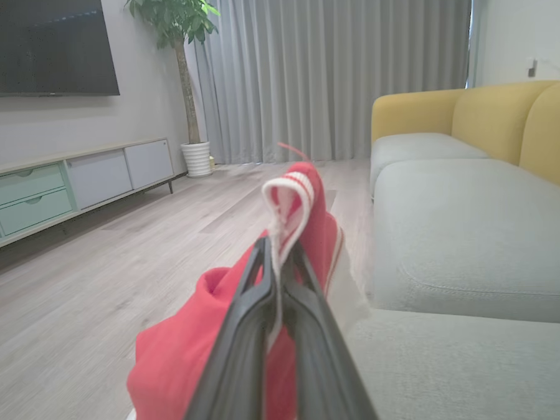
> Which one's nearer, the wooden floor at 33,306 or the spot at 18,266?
The wooden floor at 33,306, I think.
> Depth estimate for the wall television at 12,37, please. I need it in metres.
Around 1.697 metres.
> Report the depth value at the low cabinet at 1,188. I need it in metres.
Its depth is about 1.452 metres.
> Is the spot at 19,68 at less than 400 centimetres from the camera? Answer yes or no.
Yes.
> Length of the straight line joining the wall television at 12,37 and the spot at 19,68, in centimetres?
Best guess: 17.3 centimetres.
